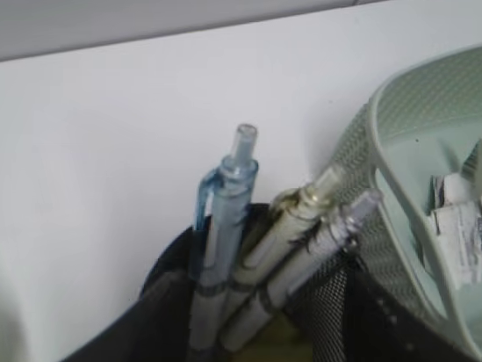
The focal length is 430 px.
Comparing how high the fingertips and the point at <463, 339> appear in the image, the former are higher.
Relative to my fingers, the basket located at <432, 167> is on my right.
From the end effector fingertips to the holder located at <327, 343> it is 50 millimetres.
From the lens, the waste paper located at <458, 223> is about 267 millimetres away.
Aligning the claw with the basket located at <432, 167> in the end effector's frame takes 116 millimetres to the right and 22 millimetres down.
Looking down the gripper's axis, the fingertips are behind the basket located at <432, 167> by 180 millimetres.
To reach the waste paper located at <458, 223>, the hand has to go right.
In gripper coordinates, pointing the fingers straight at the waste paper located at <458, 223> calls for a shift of 121 millimetres to the right and 45 millimetres down.
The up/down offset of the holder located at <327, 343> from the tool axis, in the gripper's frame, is 37 millimetres down.
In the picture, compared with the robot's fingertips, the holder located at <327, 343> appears lower.
